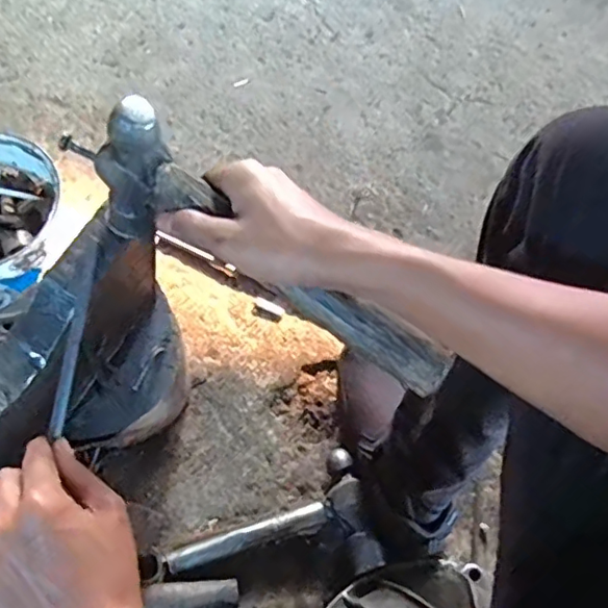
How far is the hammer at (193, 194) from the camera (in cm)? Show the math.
Edges: (108, 123), (428, 396)
Real size across the view ≈ 28.3 cm
Size in pixels = √((428 − 108)² + (396 − 123)²) = 421 px
Focal length ≈ 590 px
Depth = focal length × real size / size in pixels = 590 × 28.3 / 421 = 39.7 cm
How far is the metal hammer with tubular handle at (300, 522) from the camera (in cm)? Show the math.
Edges: (141, 578), (351, 464)
Real size across the view ≈ 27.9 cm
Size in pixels = √((351 − 141)² + (578 − 464)²) = 239 px
Depth = focal length × real size / size in pixels = 590 × 27.9 / 239 = 68.9 cm
